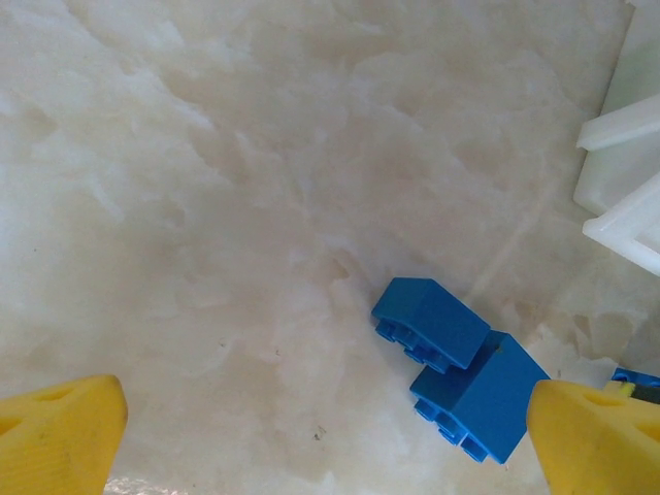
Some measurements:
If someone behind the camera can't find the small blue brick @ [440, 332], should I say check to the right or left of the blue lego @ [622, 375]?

Left.

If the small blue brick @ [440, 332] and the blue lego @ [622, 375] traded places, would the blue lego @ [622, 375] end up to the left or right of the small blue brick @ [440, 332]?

Left.

